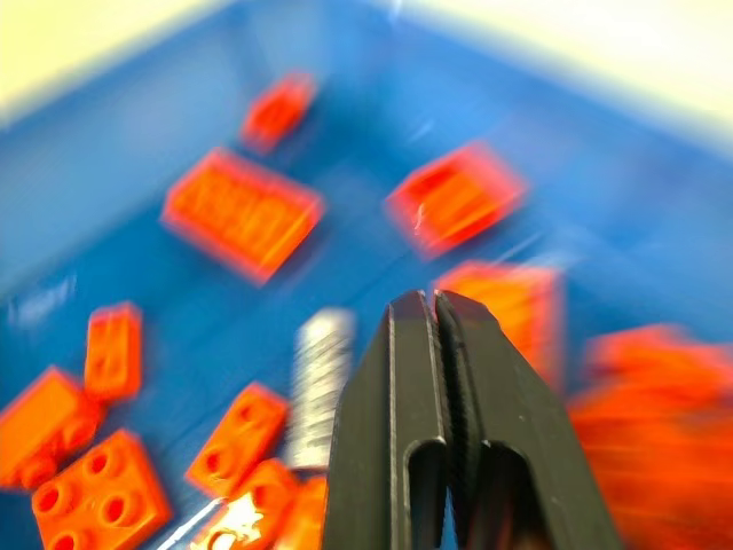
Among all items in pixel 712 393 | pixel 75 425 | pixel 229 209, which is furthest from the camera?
pixel 229 209

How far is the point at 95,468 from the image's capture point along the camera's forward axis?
0.14 metres

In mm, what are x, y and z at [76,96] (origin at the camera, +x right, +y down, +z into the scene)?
(-121, -75, 189)

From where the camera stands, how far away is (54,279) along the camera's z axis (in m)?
0.20

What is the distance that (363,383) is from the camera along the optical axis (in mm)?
70

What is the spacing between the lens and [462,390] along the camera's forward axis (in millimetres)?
67

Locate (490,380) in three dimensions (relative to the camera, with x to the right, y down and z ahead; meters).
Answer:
(0.019, 0.016, 0.067)

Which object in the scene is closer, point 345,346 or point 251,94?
point 345,346

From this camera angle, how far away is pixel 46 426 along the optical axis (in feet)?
0.49

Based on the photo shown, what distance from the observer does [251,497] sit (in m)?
0.13

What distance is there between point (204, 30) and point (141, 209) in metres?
0.09

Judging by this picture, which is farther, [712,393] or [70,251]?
[70,251]

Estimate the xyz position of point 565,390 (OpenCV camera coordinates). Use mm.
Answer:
(60, 34, 131)

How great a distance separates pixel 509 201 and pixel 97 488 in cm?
17.0

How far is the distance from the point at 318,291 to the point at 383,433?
0.375ft

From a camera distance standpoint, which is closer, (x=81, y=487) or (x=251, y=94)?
(x=81, y=487)

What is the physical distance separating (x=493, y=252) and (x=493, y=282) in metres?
0.01

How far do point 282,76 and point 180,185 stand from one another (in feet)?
0.25

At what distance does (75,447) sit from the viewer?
0.499ft

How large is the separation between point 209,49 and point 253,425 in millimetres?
166

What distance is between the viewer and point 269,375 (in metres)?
0.16

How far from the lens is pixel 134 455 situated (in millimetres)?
146

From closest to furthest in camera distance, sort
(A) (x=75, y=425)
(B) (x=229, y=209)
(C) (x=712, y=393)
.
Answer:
(C) (x=712, y=393)
(A) (x=75, y=425)
(B) (x=229, y=209)
